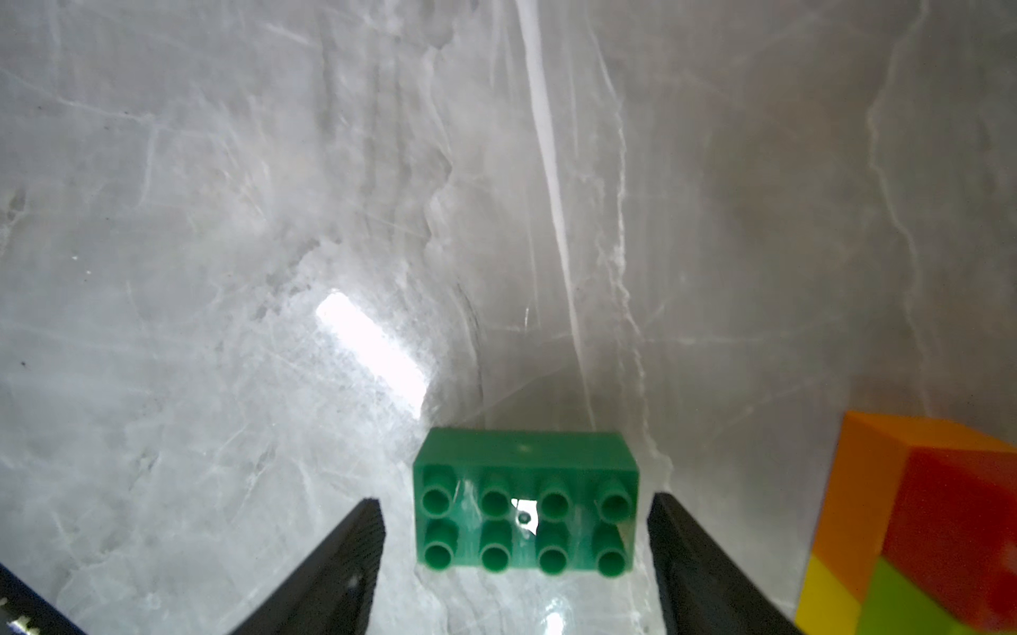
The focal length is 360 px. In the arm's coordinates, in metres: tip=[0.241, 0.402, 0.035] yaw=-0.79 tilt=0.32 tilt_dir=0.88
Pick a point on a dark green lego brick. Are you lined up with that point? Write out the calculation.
Dark green lego brick: pixel (524, 499)
Spot straight below the gripper: (508, 512)
Offset right in the image ≈ 0.004 m
Offset up in the image ≈ 0.003 m
Image right, in the arm's axes = (cos(yaw), sin(yaw)) = (cos(-0.79), sin(-0.79)) = (0.704, -0.710)
Image up, in the arm's axes = (-sin(yaw), cos(yaw)) = (0.710, 0.704)
Move = offset right × image right + offset up × image up = 0.004 × (0.704, -0.710) + 0.003 × (0.710, 0.704) = (0.005, -0.001) m
New position = tip + move = (0.241, 0.402) + (0.005, -0.001) = (0.246, 0.401) m
Distance to move = √(0.005² + (-0.001)²) = 0.005 m
Lined up (within 0.02 m)? 0.005 < 0.02, so yes
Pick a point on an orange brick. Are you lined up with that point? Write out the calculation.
Orange brick: pixel (877, 442)
Spot straight below the gripper: (508, 512)
Offset right in the image ≈ 0.105 m
Offset up in the image ≈ 0.017 m
Image right, in the arm's axes = (cos(yaw), sin(yaw)) = (cos(-0.79), sin(-0.79)) = (0.704, -0.710)
Image up, in the arm's axes = (-sin(yaw), cos(yaw)) = (0.710, 0.704)
Move = offset right × image right + offset up × image up = 0.105 × (0.704, -0.710) + 0.017 × (0.710, 0.704) = (0.086, -0.063) m
New position = tip + move = (0.241, 0.402) + (0.086, -0.063) = (0.327, 0.339) m
Distance to move = √(0.086² + (-0.063)²) = 0.107 m
Lined up (within 0.02 m)? 0.107 ≥ 0.02, so no
